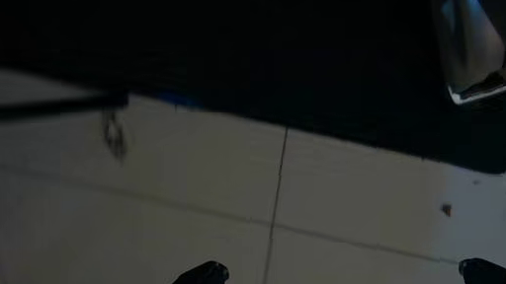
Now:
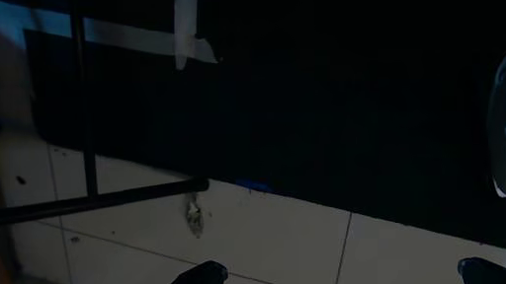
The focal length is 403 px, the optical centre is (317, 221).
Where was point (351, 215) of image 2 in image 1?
[287, 130]
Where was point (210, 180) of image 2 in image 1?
[130, 95]
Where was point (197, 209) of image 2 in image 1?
[117, 129]
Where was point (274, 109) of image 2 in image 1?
[195, 6]
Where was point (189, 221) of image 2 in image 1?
[109, 143]
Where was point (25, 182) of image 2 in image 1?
out of view
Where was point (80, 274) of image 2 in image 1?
out of view
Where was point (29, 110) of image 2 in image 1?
out of view
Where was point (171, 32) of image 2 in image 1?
out of view
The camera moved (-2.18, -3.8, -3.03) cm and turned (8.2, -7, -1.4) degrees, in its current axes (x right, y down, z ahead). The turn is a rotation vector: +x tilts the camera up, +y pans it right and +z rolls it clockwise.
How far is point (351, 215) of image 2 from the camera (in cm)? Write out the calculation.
Match in image 1: (287, 130)
Lens distortion: small
Without the rotation = (287, 130) rotated by (-8.2, 7, 1.4) degrees = (338, 189)
Parallax in y = 189 - 215 = -26 px
Pixels from centre = 189 - 221 = -32 px
Depth = (focal length * move down - pixels from centre * move ahead) / parallax = (403 * (-3.8) - (-32) * (-3.03)) / (-26) = (-1531.4 - 96.96) / (-26) = -1628.36 / (-26) = 62.6 cm
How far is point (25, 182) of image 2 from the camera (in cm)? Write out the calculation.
Match in image 1: out of view, so can't triangulate
Depth by eye ~ 82.7 cm
